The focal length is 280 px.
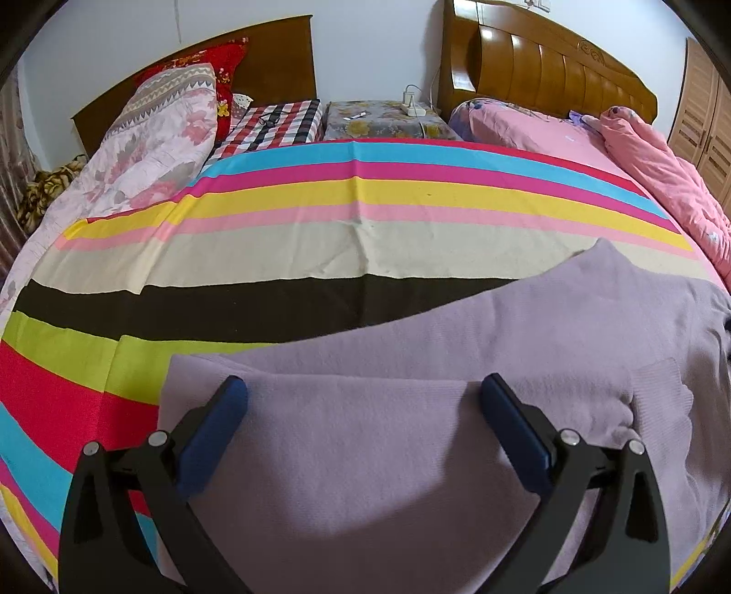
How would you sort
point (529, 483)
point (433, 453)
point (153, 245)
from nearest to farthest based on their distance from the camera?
1. point (529, 483)
2. point (433, 453)
3. point (153, 245)

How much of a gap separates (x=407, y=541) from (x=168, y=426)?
0.346ft

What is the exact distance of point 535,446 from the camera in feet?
0.204

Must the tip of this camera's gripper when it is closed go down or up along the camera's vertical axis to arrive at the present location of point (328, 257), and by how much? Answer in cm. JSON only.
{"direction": "up", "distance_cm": 6.4}

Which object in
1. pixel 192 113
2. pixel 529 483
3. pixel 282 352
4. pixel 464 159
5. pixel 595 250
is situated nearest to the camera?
pixel 529 483

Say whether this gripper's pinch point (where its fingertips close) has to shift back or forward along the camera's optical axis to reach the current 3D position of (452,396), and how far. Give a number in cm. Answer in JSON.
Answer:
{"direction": "back", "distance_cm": 2.9}

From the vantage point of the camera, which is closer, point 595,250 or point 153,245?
point 595,250

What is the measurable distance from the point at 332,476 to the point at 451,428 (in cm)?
4.6

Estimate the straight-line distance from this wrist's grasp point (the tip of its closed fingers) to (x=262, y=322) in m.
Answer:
0.066

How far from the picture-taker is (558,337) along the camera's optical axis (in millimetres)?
116

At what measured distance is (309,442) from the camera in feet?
0.300

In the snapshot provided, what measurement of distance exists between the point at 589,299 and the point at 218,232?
272mm

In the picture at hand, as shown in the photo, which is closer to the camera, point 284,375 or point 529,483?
point 529,483

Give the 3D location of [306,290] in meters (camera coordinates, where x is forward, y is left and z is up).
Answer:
(0.168, 0.035, 0.007)

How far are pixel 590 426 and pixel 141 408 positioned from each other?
230 millimetres

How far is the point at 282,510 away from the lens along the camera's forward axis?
78 millimetres

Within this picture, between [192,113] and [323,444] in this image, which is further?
[192,113]

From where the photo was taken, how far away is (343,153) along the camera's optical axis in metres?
0.292

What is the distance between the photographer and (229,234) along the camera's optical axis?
0.670 ft

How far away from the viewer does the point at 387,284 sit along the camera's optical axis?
0.171m

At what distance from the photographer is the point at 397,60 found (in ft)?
3.218

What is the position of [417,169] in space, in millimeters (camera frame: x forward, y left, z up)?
(267, -55, 135)

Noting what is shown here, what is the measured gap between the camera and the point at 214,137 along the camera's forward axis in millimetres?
717

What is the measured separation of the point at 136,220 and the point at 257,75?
1.208 metres

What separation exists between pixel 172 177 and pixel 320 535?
796mm

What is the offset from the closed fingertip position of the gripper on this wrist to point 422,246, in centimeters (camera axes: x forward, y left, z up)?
(6.2, -4.1, 7.3)

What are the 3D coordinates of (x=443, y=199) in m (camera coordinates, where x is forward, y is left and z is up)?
(0.231, -0.070, 0.089)
